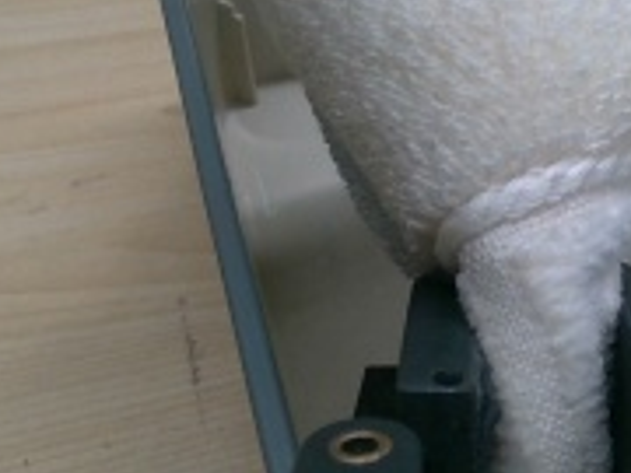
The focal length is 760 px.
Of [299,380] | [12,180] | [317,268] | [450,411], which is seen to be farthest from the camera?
[12,180]

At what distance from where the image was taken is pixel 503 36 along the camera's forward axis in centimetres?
8.7

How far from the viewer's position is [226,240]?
0.437 feet

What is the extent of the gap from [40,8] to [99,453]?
18.9 centimetres

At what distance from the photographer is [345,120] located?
0.304 feet

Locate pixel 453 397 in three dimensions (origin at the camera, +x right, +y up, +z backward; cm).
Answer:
(1.4, -1.6, -7.5)

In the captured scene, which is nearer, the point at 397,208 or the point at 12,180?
the point at 397,208

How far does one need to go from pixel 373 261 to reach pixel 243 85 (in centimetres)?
8.0

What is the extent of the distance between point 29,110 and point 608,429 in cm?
24.4

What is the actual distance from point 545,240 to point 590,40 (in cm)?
2.5

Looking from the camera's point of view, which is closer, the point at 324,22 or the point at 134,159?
the point at 324,22

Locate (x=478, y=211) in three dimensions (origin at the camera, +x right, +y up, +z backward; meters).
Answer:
(0.019, 0.003, -0.087)

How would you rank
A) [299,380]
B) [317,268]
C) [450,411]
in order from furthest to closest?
[317,268], [299,380], [450,411]

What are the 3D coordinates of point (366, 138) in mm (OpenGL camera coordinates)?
(6, 12, -91)

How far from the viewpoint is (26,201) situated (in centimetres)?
25.7

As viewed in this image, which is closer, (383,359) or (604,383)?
(604,383)

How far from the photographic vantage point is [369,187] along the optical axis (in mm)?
100

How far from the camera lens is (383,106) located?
3.48 inches

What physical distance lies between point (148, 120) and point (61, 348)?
0.091 meters

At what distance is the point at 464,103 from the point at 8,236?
19.4 cm

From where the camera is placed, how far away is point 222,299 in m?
0.231

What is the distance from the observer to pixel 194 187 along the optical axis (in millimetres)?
260

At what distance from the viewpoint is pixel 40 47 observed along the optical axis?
0.304 m
